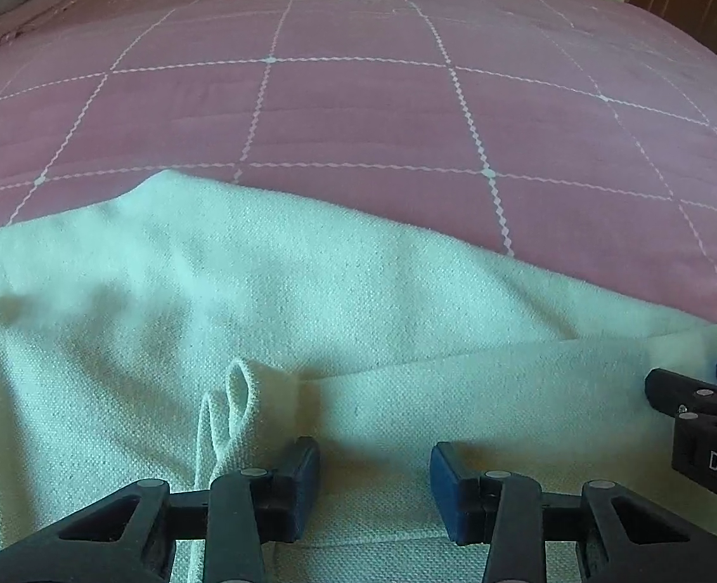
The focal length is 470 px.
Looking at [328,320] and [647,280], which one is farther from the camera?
[647,280]

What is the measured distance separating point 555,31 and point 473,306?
1.716 feet

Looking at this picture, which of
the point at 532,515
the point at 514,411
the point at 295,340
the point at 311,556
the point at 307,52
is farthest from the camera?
the point at 307,52

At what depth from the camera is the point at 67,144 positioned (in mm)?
295

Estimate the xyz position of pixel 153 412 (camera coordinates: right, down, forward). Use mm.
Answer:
(-73, 41, 153)

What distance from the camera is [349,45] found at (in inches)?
15.62

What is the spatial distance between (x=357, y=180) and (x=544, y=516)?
0.22 m

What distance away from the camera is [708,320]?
0.21 metres

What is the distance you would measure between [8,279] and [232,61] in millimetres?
266

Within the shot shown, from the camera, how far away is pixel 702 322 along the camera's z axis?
0.661 feet

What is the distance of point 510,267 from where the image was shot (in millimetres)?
203

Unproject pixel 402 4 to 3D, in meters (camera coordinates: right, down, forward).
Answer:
(0.051, -0.362, 0.516)

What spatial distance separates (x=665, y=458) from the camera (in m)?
0.14

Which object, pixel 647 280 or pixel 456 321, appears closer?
pixel 456 321

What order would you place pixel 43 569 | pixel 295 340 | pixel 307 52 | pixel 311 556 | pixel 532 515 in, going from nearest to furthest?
1. pixel 43 569
2. pixel 532 515
3. pixel 311 556
4. pixel 295 340
5. pixel 307 52

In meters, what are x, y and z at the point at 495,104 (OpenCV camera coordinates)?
(0.105, -0.148, 0.342)

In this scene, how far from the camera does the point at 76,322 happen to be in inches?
6.90

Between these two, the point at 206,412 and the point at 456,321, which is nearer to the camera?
the point at 206,412

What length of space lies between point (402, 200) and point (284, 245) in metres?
0.08

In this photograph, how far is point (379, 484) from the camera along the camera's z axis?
0.472 ft

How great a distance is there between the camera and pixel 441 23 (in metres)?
0.46

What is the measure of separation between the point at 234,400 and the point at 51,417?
0.249 ft

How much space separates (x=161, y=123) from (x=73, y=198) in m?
0.09
